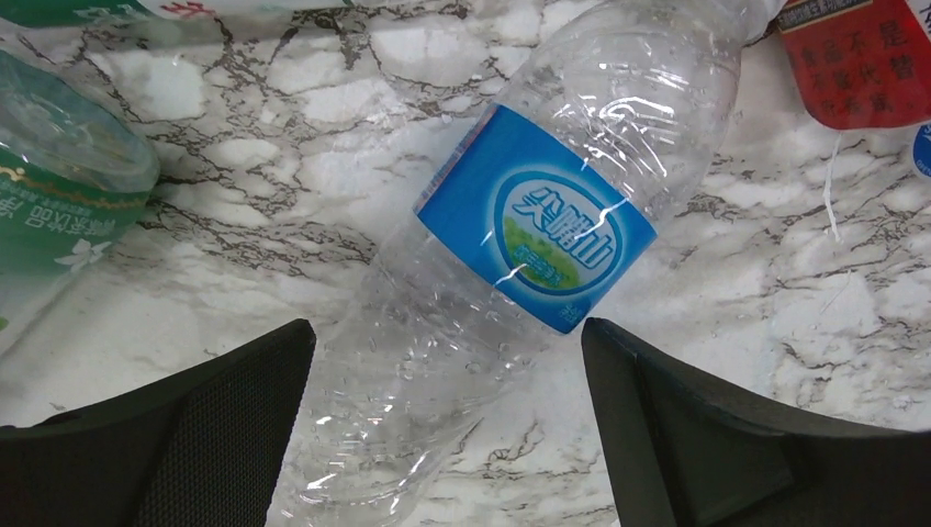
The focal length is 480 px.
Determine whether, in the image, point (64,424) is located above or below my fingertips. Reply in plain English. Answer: Point (64,424) appears below the fingertips in the image.
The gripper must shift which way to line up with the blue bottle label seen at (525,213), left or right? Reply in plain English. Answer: The blue bottle label seen at (525,213) lies to the gripper's right.
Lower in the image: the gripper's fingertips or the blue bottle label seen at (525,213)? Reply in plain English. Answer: The gripper's fingertips are lower in the image.
